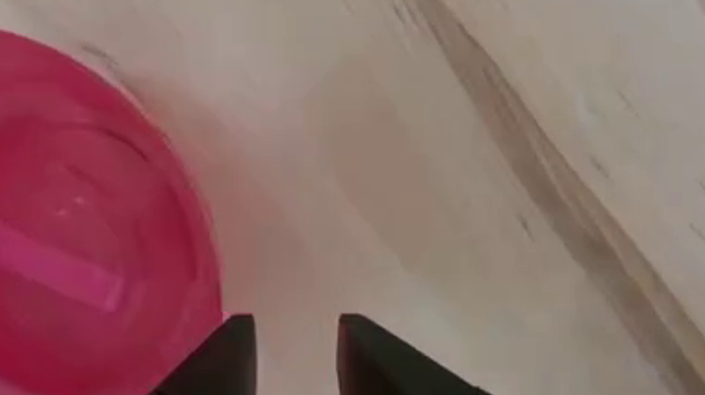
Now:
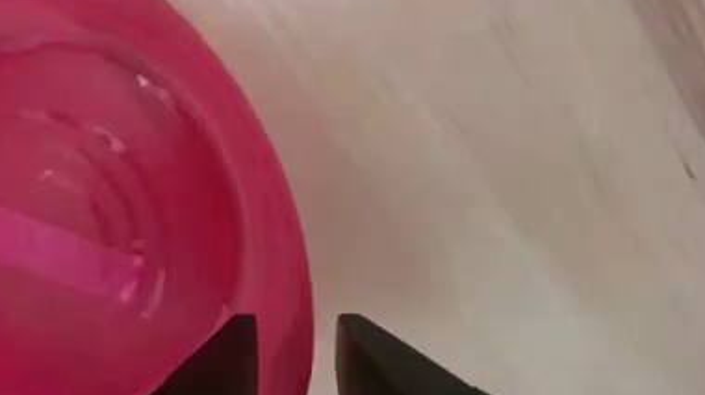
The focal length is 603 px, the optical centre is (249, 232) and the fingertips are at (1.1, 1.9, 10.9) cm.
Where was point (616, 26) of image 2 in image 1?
[462, 117]
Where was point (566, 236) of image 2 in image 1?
[434, 266]
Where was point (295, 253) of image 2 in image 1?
[214, 272]
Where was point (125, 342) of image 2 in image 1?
[112, 338]
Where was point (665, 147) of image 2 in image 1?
[502, 203]
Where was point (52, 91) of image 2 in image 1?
[62, 153]
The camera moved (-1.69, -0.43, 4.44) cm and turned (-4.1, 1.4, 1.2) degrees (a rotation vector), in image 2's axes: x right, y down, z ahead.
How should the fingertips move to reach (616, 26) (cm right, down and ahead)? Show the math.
Match in image 1: (462, 117)
Lens distortion: small
Without the rotation = (462, 117) rotated by (4.1, -1.4, -1.2) degrees = (446, 68)
Parallax in x = 446 - 616 = -170 px
Pixels from centre = 446 - 249 = 197 px
Depth = (focal length * move right - pixels from centre * move ahead) / parallax = (603 * (-1.69) - 197 * 4.44) / (-170) = (-1019.07 - 874.68) / (-170) = -1893.75 / (-170) = 11.1 cm
Right of the camera = (x - centre x) * depth / focal length = (616 - 249) * 11.1 / 603 = 6.8 cm
Down from the camera = (y - centre y) * depth / focal length = (26 - 232) * 11.1 / 603 = -3.8 cm
From the fingertips = (right, down, depth) - fingertips = (6.8, -3.8, 11.1) - (1.1, 1.9, 10.9) = (5.7, -5.7, 0.2) cm
Between the fingers? no
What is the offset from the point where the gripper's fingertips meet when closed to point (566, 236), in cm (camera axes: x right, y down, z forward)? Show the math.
Match in image 1: (434, 266)
Lens distortion: small
Without the rotation = (434, 266) rotated by (4.1, -1.4, -1.2) degrees = (418, 219)
Parallax in x = 418 - 566 = -148 px
Pixels from centre = 418 - 249 = 169 px
Depth = (focal length * move right - pixels from centre * move ahead) / parallax = (603 * (-1.69) - 169 * 4.44) / (-148) = (-1019.07 - 750.36) / (-148) = -1769.43 / (-148) = 12.0 cm
Right of the camera = (x - centre x) * depth / focal length = (566 - 249) * 12.0 / 603 = 6.3 cm
Down from the camera = (y - centre y) * depth / focal length = (236 - 232) * 12.0 / 603 = 0.1 cm
From the fingertips = (right, down, depth) - fingertips = (6.3, 0.1, 12.0) - (1.1, 1.9, 10.9) = (5.2, -1.8, 1.1) cm
Between the fingers? no
